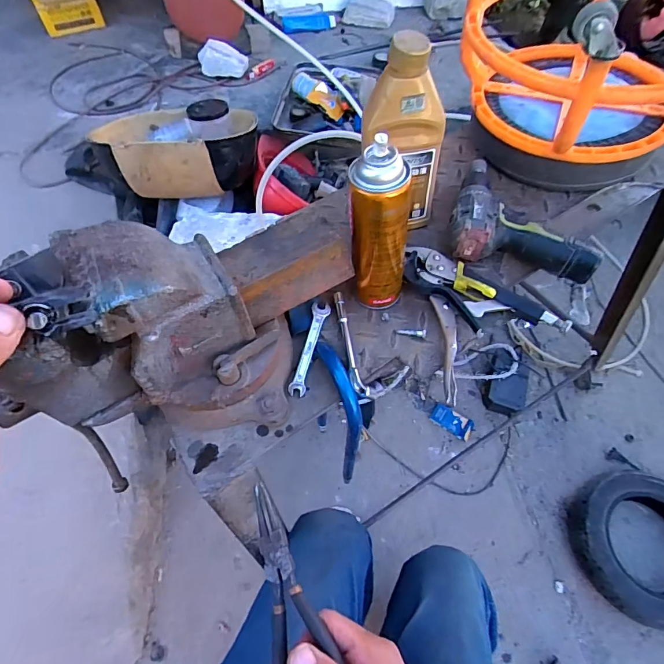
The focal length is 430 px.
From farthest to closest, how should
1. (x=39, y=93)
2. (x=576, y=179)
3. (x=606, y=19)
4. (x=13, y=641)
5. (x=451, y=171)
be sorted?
1. (x=39, y=93)
2. (x=13, y=641)
3. (x=451, y=171)
4. (x=576, y=179)
5. (x=606, y=19)

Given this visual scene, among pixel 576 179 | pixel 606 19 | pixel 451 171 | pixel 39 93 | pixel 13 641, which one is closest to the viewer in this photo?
pixel 606 19

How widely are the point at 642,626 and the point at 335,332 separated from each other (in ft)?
3.251

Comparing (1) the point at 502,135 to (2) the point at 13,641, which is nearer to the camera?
(1) the point at 502,135

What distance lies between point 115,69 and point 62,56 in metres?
0.196

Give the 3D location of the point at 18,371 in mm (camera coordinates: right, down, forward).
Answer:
(-220, 27, 301)

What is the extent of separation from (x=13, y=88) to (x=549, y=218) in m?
1.519

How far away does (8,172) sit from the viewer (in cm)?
109.6

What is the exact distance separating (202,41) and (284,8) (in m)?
0.344

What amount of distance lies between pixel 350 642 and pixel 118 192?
1.154 m

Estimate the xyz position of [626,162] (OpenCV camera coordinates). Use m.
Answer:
(0.373, -0.215, 0.542)

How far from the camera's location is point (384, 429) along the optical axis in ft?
3.732

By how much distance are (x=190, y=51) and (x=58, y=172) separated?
55.4 centimetres

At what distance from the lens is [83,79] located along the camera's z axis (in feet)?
4.160

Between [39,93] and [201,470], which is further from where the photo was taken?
[39,93]

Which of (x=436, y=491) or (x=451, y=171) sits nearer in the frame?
(x=451, y=171)

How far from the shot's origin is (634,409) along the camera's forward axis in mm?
1155

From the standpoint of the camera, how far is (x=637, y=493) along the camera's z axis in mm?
1010

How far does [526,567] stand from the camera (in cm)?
98.1

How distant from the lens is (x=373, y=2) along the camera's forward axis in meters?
1.408

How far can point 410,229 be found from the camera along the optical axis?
578 mm

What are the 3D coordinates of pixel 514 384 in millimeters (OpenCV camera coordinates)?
(486, 141, 1137)

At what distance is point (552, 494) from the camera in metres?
1.054
